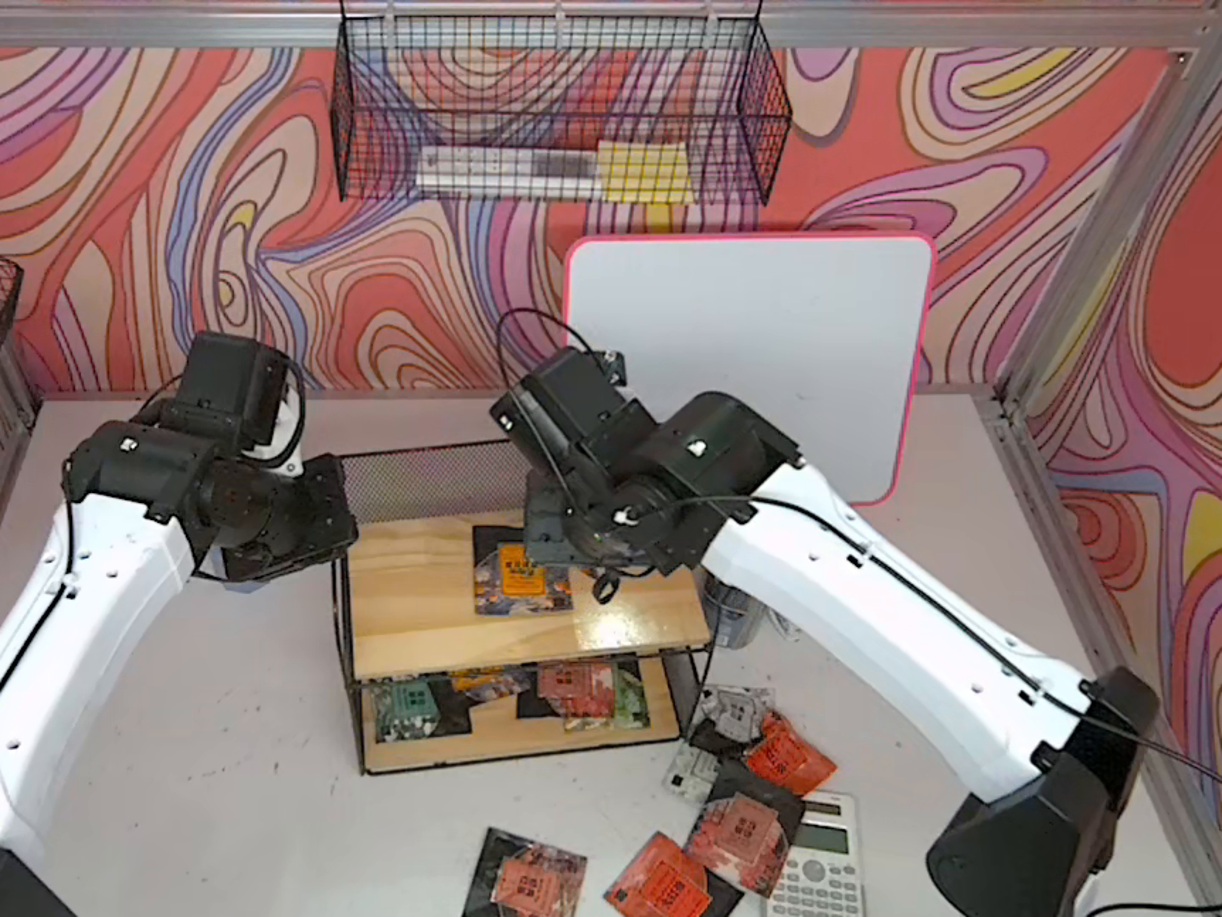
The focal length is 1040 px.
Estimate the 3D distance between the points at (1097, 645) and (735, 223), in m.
0.56
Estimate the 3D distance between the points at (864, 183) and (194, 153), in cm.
67.8
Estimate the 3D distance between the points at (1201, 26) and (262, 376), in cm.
88.0
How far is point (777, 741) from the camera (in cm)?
91.4
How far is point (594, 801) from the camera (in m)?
0.92
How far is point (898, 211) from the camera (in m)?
1.09
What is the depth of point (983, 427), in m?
1.20
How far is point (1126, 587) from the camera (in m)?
1.07
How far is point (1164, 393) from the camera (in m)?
1.00
